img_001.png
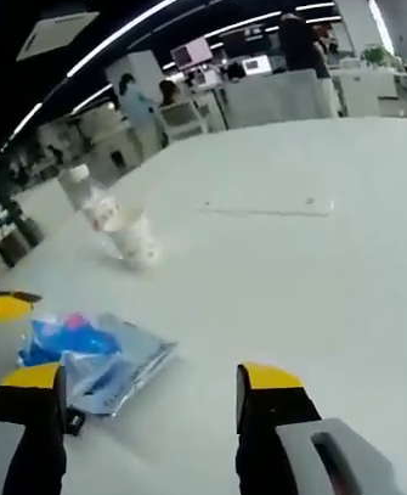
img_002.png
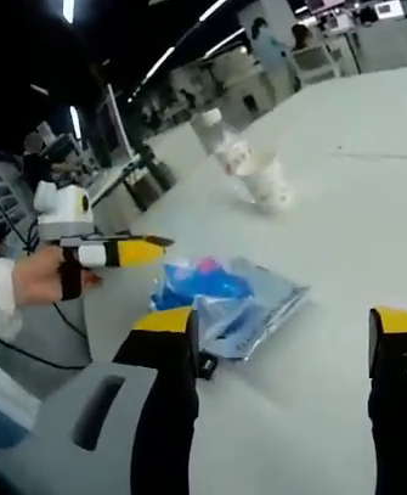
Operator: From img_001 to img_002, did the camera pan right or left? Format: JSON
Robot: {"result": "left"}
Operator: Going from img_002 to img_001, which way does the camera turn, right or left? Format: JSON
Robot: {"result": "right"}
